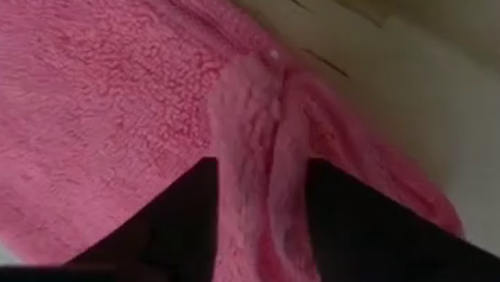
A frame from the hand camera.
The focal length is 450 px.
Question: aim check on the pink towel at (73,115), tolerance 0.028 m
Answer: No.

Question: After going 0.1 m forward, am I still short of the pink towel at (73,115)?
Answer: No.

